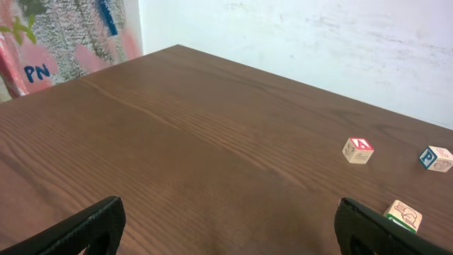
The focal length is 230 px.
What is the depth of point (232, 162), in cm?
34.5
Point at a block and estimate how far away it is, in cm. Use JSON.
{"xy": [436, 156], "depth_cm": 36.5}
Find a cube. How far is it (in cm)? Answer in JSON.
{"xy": [400, 213], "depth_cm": 26.4}
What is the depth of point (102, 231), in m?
0.080
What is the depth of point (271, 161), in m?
0.355
